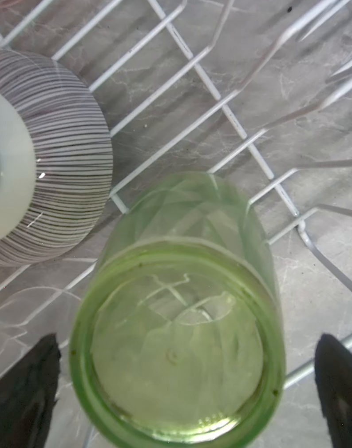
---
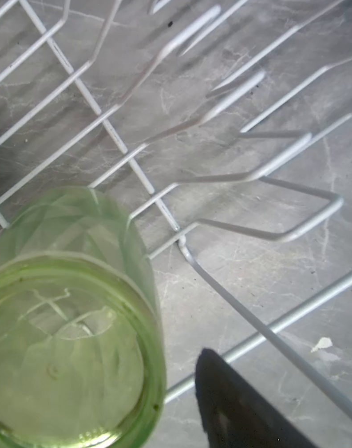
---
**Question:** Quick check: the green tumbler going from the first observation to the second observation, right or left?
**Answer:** Left

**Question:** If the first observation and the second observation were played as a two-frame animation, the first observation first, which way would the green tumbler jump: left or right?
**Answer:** Left

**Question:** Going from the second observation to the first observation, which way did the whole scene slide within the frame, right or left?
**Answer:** Right

